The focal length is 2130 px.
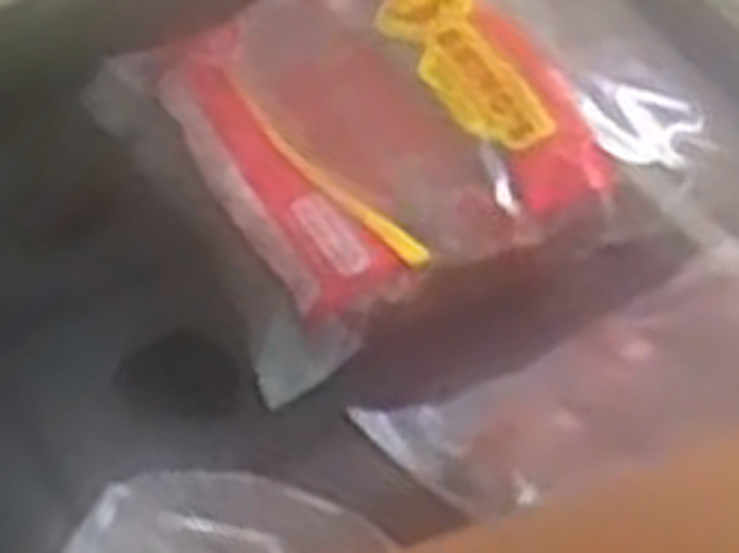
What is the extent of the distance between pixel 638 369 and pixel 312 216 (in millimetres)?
106

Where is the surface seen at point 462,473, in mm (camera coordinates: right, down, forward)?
(24, 51, 554)

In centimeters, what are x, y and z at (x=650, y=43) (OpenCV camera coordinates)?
(9.1, -7.6, 68.5)

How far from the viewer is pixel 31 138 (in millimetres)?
654

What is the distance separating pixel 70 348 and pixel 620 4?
0.704 ft

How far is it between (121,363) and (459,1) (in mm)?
154

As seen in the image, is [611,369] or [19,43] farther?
[19,43]

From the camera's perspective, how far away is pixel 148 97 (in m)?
0.654

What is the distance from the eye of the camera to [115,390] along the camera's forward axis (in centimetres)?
59.8

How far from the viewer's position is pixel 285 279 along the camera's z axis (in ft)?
1.985

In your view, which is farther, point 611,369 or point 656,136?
point 656,136

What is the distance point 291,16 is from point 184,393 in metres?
0.123

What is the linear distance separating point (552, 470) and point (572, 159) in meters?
0.113

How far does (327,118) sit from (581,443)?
14.2 cm

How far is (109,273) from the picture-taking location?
24.40 inches

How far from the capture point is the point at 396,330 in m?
0.597

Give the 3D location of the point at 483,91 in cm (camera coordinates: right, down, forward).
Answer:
(3.4, -5.5, 63.4)

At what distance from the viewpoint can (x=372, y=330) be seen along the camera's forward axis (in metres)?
0.596

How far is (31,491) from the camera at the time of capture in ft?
1.896

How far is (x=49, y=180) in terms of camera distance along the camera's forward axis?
2.110 ft

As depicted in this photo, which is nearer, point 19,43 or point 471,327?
point 471,327
